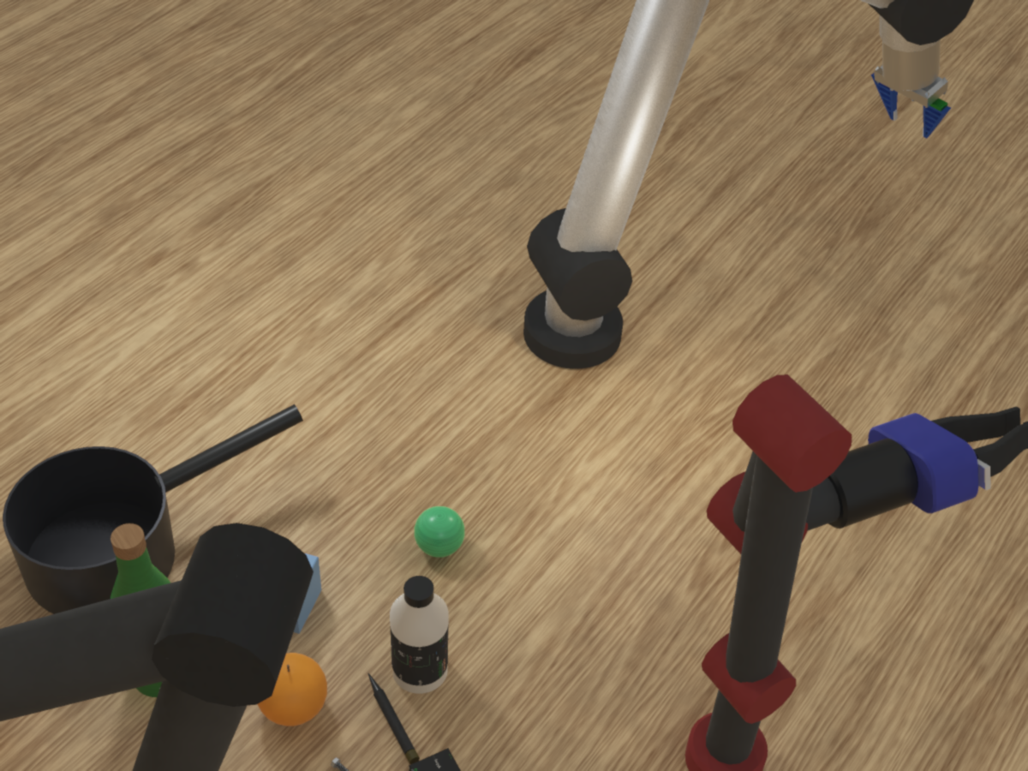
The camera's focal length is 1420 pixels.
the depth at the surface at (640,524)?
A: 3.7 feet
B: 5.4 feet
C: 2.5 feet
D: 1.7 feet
B
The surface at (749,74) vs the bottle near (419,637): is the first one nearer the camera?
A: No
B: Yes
A
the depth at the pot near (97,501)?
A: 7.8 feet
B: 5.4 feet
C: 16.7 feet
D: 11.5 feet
B
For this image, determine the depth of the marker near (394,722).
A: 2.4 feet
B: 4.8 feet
B
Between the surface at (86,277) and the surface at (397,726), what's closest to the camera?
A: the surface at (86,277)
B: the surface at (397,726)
B
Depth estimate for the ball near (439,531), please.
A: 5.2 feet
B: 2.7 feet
A
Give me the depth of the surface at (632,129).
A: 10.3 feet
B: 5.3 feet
B
